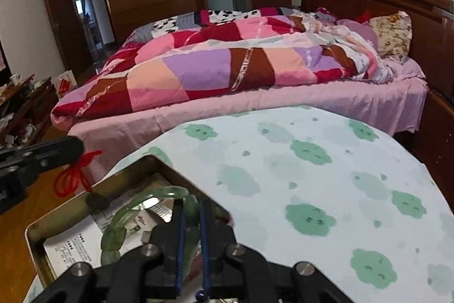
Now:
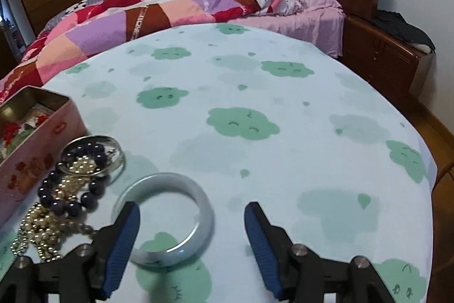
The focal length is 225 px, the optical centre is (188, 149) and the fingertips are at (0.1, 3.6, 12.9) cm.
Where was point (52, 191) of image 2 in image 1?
out of view
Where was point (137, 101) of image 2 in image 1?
[287, 218]
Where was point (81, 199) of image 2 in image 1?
out of view
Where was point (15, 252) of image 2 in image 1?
out of view
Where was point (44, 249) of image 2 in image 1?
out of view
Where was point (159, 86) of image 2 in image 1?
[307, 201]
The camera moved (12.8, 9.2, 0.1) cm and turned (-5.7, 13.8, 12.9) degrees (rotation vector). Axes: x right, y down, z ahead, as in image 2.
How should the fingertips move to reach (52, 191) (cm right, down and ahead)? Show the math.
Same point in image 1: out of view, so can't triangulate
Depth by eye ≈ 17.1 cm
Right of the camera ≈ -12.1 cm
Down from the camera ≈ 3.7 cm
From the fingertips = (right, down, depth) - fingertips = (-12.1, 3.7, 17.1) - (0.1, 3.6, 12.9) = (-12.2, 0.1, 4.2) cm
Would the fingertips close on that exact spot? no
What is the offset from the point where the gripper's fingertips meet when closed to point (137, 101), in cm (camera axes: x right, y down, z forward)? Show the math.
Same point in image 1: (287, 218)
Lens distortion: too large to triangulate
Depth by eye ≈ 26.2 cm
Right of the camera ≈ -6.2 cm
Down from the camera ≈ -5.8 cm
From the fingertips = (right, down, depth) - fingertips = (-6.2, -5.8, 26.2) - (0.1, 3.6, 12.9) = (-6.3, -9.4, 13.3) cm
Would the fingertips close on that exact spot? no
